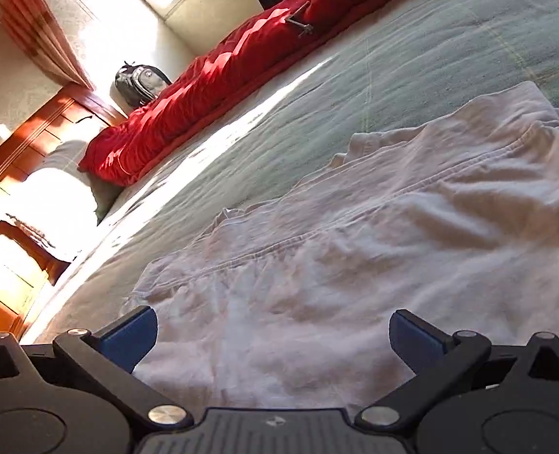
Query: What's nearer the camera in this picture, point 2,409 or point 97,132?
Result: point 2,409
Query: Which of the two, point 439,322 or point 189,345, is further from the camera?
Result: point 189,345
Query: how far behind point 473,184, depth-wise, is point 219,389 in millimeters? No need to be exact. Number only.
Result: 31
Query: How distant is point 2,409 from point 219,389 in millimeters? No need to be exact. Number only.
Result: 175
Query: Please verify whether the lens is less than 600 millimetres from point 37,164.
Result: No.
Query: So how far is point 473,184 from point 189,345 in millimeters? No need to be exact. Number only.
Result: 233
